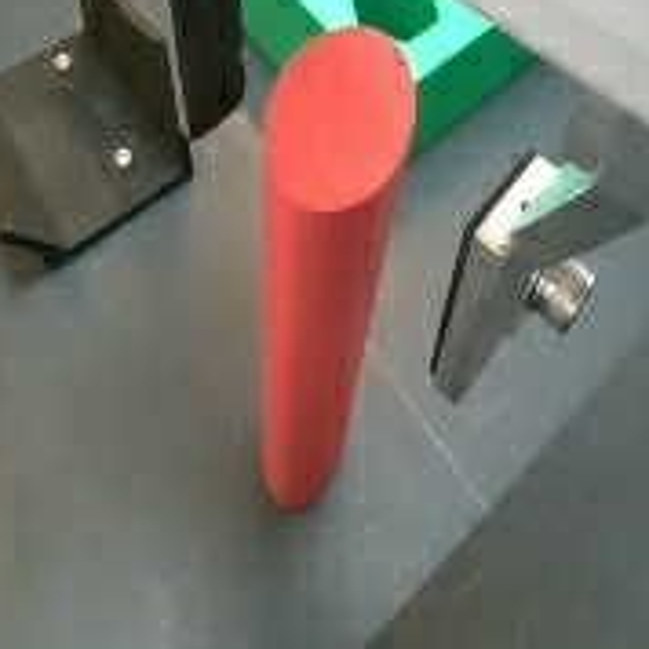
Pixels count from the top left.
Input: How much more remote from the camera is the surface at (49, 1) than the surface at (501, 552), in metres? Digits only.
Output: 0.150
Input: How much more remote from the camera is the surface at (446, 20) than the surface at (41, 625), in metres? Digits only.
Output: 0.101
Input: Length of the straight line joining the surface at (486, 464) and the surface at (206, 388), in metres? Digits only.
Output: 0.136
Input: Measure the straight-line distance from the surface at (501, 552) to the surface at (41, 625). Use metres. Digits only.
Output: 0.188
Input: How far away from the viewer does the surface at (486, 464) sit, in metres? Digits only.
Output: 0.271
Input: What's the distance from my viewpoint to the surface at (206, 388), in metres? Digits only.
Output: 0.274
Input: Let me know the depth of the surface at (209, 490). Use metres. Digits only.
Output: 0.254
